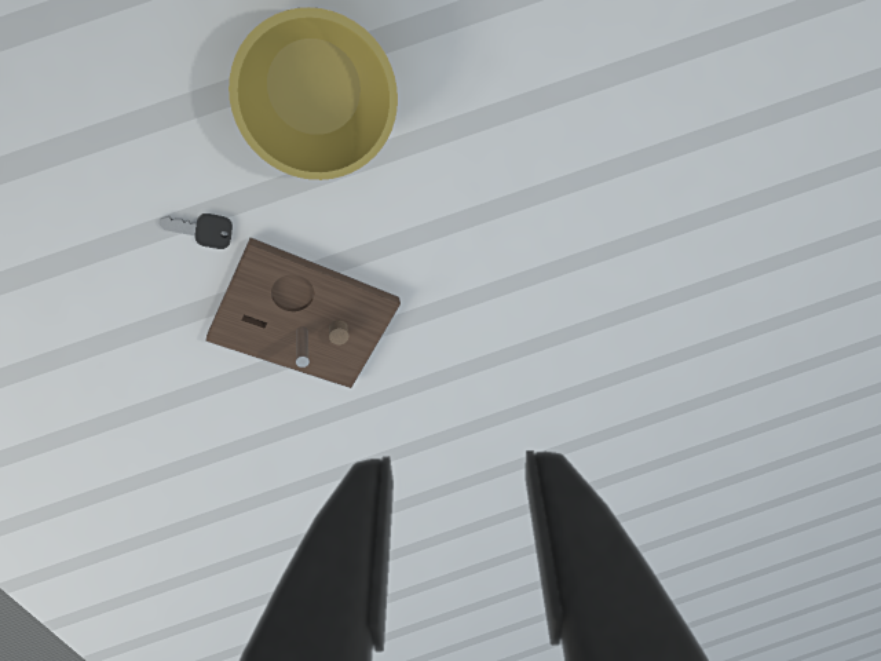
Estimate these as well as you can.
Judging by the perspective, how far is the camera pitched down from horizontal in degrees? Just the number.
56
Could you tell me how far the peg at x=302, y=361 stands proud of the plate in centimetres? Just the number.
3.3
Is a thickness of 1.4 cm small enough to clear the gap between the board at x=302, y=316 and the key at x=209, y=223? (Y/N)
N
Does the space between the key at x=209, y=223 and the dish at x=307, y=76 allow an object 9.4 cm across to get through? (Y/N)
N
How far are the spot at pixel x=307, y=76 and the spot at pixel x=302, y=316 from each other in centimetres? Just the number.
13.8
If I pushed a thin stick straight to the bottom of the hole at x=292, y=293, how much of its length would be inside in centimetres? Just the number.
0.4
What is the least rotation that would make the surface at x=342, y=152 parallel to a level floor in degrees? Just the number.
63
